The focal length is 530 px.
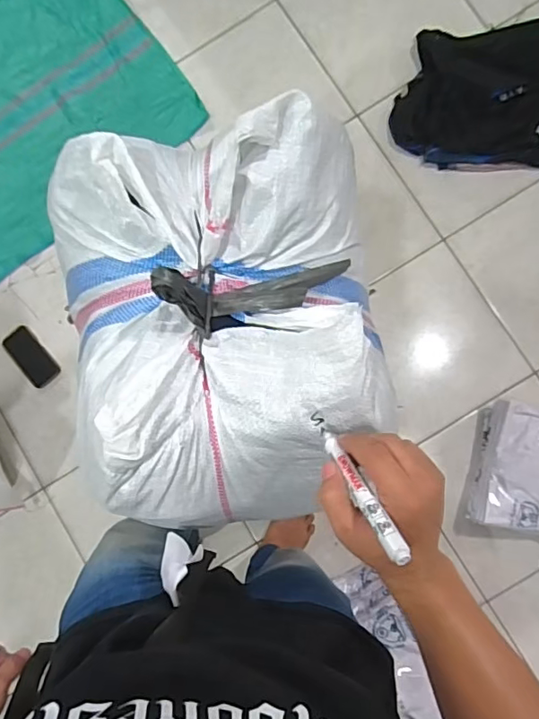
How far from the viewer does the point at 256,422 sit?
0.486m

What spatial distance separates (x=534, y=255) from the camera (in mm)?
1377

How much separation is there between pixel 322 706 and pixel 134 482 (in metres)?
0.257

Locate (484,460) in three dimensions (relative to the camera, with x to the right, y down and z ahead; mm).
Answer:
(506, 241, 1233)

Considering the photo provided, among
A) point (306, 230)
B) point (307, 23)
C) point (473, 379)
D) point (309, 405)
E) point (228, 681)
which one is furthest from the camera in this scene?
point (307, 23)

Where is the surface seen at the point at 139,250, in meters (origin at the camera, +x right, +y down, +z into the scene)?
(-0.131, -0.108, 0.543)

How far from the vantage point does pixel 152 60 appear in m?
1.514

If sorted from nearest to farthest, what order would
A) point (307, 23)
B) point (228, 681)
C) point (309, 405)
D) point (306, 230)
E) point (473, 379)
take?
point (228, 681), point (309, 405), point (306, 230), point (473, 379), point (307, 23)

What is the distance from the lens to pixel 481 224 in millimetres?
1400

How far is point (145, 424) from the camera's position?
0.452 metres

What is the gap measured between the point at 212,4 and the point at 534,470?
148.6cm

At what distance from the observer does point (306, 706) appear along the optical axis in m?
0.317

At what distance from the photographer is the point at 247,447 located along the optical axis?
1.653 ft

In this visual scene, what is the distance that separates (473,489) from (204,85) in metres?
1.270

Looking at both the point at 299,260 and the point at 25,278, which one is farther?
the point at 25,278

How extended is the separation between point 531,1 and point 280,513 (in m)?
1.583

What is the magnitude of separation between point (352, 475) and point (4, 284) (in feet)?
4.322

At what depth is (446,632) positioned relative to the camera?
37.9 cm

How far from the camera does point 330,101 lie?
147.2 centimetres

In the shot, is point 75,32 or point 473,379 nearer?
point 473,379

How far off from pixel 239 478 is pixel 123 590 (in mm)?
192

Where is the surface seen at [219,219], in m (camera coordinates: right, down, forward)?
(-0.046, -0.125, 0.493)

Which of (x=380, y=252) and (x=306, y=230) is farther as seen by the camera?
(x=380, y=252)
